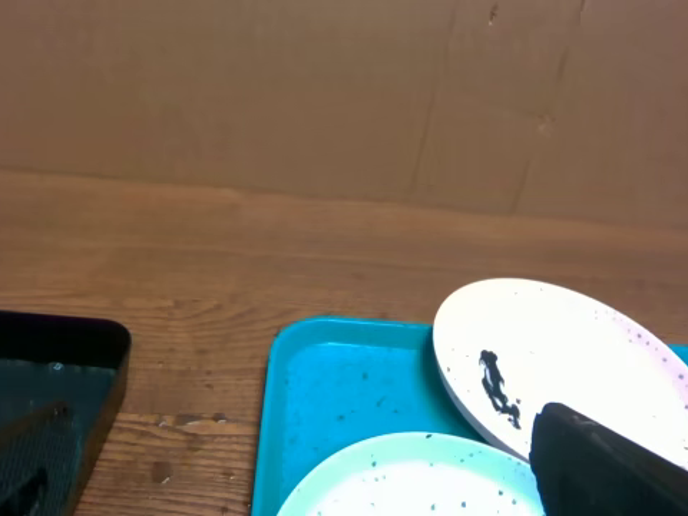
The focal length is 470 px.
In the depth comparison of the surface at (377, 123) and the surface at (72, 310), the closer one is the surface at (72, 310).
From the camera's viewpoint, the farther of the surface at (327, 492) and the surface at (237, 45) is the surface at (237, 45).
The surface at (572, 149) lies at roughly 24.7 inches from the camera.
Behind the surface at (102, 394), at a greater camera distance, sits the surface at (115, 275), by 4.7 inches.
